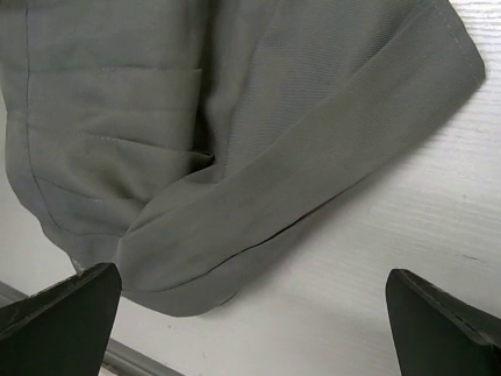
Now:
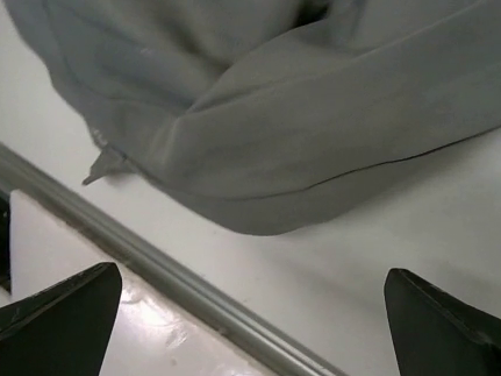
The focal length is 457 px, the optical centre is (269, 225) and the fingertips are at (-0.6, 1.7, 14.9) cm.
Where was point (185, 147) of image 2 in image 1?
[127, 257]
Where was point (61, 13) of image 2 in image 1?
[45, 185]
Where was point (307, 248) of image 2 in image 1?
[233, 323]
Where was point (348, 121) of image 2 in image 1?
[219, 225]
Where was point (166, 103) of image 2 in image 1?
[116, 232]
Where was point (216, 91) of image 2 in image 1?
[141, 218]
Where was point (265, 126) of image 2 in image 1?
[172, 235]
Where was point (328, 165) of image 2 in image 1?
[216, 254]
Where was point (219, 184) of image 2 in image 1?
[153, 280]
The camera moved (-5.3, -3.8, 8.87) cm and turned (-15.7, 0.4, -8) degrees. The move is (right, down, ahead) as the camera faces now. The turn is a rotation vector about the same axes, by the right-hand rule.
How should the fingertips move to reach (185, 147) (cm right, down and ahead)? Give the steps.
Match in image 1: (127, 257)
Lens distortion: small
Without the rotation = (127, 257) rotated by (15.7, -0.4, 8) degrees = (126, 110)
Disparity in x = 126 - 185 = -59 px
Pixels from centre = 126 - 269 = -143 px
Depth = (focal length * move right - pixels from centre * move ahead) / disparity = (457 * (-5.3) - (-143) * 8.87) / (-59) = (-2422.1 - (-1268.41)) / (-59) = -1153.69 / (-59) = 19.6 cm
Right of the camera = (x - centre x) * depth / focal length = (185 - 269) * 19.6 / 457 = -3.6 cm
Down from the camera = (y - centre y) * depth / focal length = (147 - 225) * 19.6 / 457 = -3.3 cm
Offset = (right, down, depth) - fingertips = (-3.6, -3.3, 19.6) - (-0.6, 1.7, 14.9) = (-3.0, -5.0, 4.7) cm
Between the fingers? no
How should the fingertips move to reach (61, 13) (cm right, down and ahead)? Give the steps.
Match in image 1: (45, 185)
Lens distortion: small
Without the rotation = (45, 185) rotated by (15.7, -0.4, 8) degrees = (42, 18)
Disparity in x = 42 - 61 = -19 px
Pixels from centre = 42 - 269 = -227 px
Depth = (focal length * move right - pixels from centre * move ahead) / disparity = (457 * (-5.3) - (-227) * 8.87) / (-19) = (-2422.1 - (-2013.49)) / (-19) = -408.61 / (-19) = 21.5 cm
Right of the camera = (x - centre x) * depth / focal length = (61 - 269) * 21.5 / 457 = -9.8 cm
Down from the camera = (y - centre y) * depth / focal length = (13 - 225) * 21.5 / 457 = -10.0 cm
Offset = (right, down, depth) - fingertips = (-9.8, -10.0, 21.5) - (-0.6, 1.7, 14.9) = (-9.2, -11.7, 6.6) cm
Between the fingers? no
